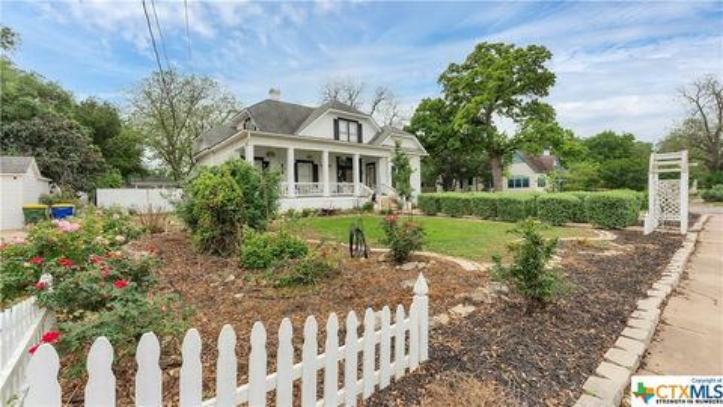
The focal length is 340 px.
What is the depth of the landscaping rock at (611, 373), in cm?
253.1
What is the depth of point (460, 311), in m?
3.586
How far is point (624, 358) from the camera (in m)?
2.746
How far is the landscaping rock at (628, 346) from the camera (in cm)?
296.3
